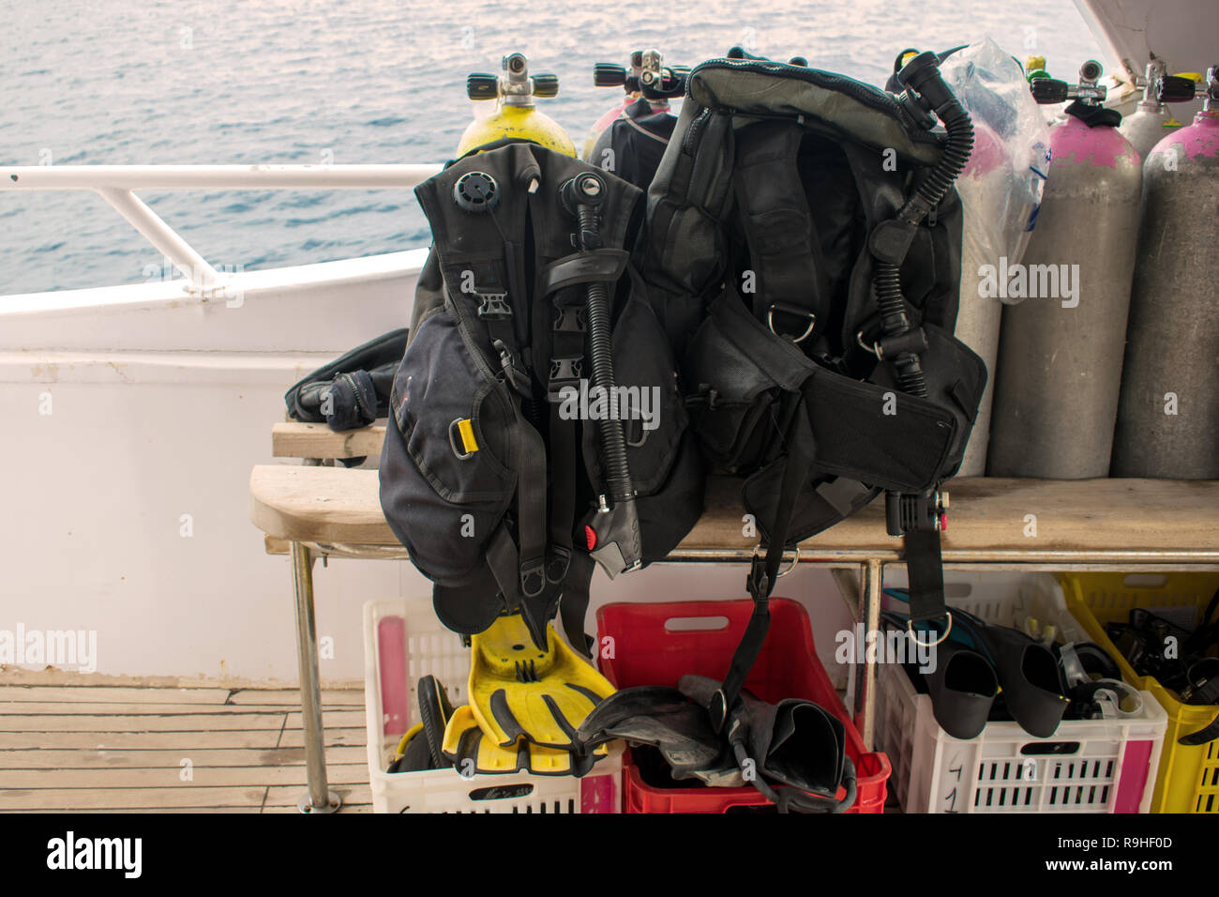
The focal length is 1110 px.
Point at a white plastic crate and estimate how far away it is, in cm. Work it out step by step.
Location: (1008, 747)
Endpoints: (877, 693), (1154, 774)
Apparent size = √((1154 − 877)² + (774 − 693)²) = 289 px
True size ≈ 43.7 cm
Distance = focal length × true size / apparent size = 1110 × 43.7 / 289 = 167.8 cm
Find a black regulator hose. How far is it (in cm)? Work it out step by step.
Location: (915, 211)
Endpoints: (901, 389), (935, 55)
Apparent size = √((935 − 901)² + (389 − 55)²) = 336 px
True size ≈ 40.9 cm
Distance = focal length × true size / apparent size = 1110 × 40.9 / 336 = 135.1 cm
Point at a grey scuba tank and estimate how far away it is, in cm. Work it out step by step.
Location: (1068, 299)
Endpoints: (1046, 475), (1097, 65)
Apparent size = √((1097 − 1046)² + (475 − 65)²) = 413 px
True size ≈ 61.8 cm
Distance = focal length × true size / apparent size = 1110 × 61.8 / 413 = 166.1 cm
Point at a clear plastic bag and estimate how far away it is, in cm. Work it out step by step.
Location: (999, 153)
Endpoints: (988, 38), (1013, 301)
Apparent size = √((1013 − 988)² + (301 − 38)²) = 264 px
True size ≈ 37.2 cm
Distance = focal length × true size / apparent size = 1110 × 37.2 / 264 = 156.4 cm
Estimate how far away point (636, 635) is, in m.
1.857
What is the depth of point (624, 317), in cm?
140.6
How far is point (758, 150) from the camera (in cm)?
138.9
